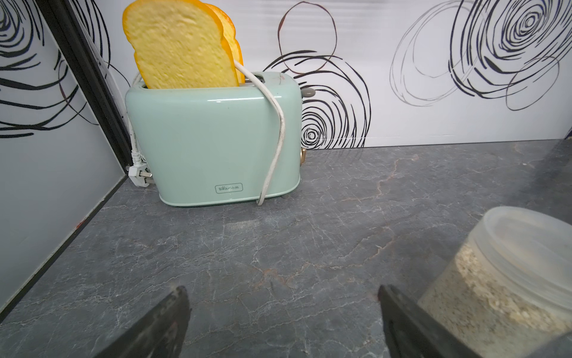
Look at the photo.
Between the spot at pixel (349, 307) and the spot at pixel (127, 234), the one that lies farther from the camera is the spot at pixel (127, 234).
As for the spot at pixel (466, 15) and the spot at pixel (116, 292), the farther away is the spot at pixel (466, 15).
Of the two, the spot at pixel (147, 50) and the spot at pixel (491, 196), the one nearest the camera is the spot at pixel (147, 50).
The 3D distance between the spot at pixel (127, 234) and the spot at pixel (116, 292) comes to 0.084 m.
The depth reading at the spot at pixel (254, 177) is 0.286 m.
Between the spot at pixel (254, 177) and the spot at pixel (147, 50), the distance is 0.179 m.
